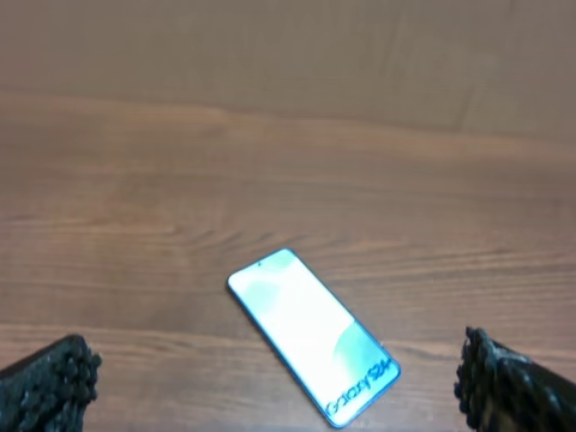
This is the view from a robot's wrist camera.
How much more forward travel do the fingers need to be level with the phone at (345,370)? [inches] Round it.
6

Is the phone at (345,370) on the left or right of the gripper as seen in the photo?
right

